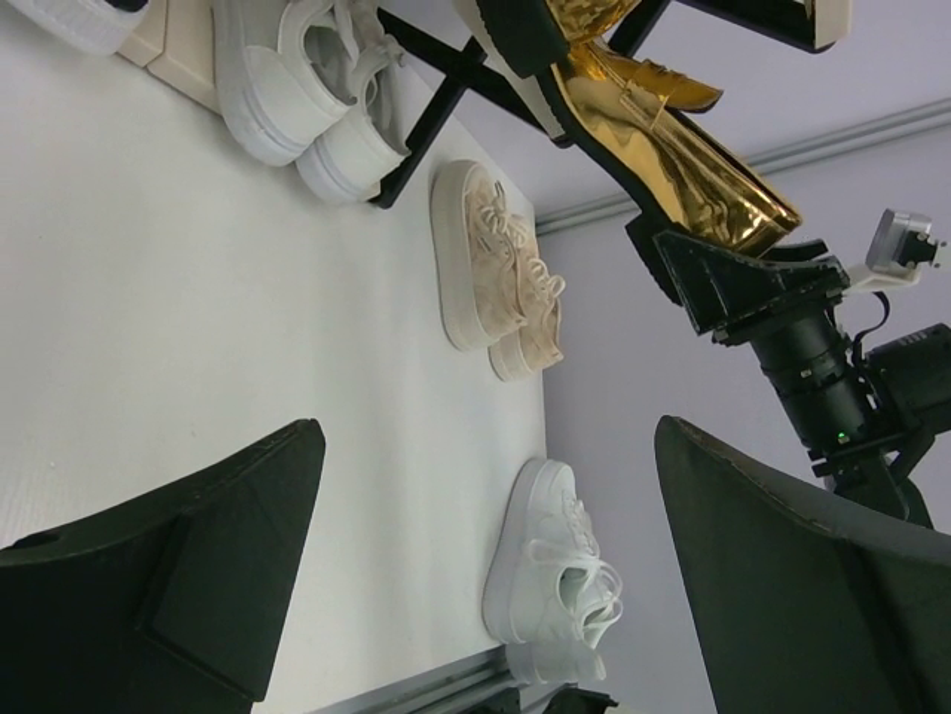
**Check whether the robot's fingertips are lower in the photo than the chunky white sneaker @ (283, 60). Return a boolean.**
true

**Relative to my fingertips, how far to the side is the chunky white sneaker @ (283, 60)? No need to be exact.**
left by 14 cm

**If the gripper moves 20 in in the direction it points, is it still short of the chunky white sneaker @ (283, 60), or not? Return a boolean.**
false

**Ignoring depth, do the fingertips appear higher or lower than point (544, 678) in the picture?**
higher

